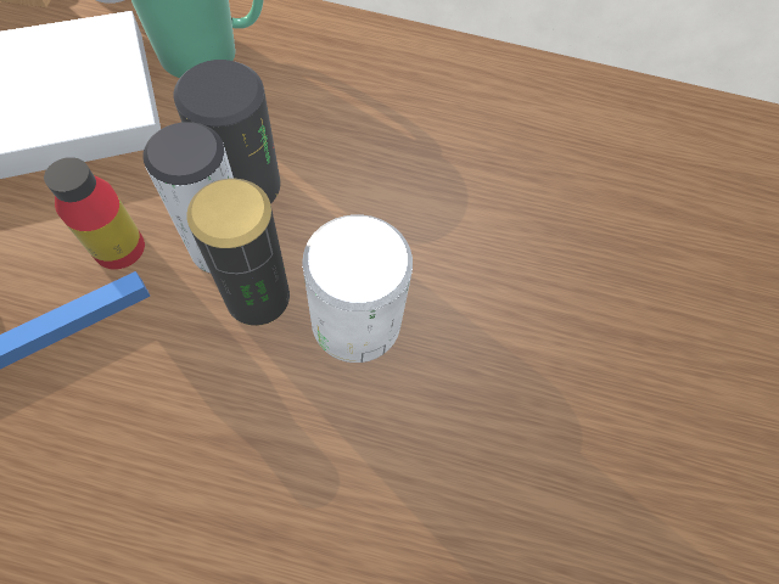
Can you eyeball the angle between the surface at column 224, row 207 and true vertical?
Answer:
roughly 90 degrees
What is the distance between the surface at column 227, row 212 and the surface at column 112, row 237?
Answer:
roughly 14.6 cm
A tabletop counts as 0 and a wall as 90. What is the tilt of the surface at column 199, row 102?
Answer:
roughly 0 degrees
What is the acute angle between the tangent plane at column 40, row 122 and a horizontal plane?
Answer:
roughly 0 degrees
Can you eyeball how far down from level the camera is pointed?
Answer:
roughly 64 degrees
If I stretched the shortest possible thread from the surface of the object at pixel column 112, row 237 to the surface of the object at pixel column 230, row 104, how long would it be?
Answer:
roughly 6.7 cm
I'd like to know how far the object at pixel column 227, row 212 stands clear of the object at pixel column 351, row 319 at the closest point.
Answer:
roughly 2.2 cm
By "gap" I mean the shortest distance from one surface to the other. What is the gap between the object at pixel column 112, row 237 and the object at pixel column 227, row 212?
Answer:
roughly 8.4 cm
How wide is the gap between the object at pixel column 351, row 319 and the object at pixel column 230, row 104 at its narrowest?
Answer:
roughly 10.1 cm
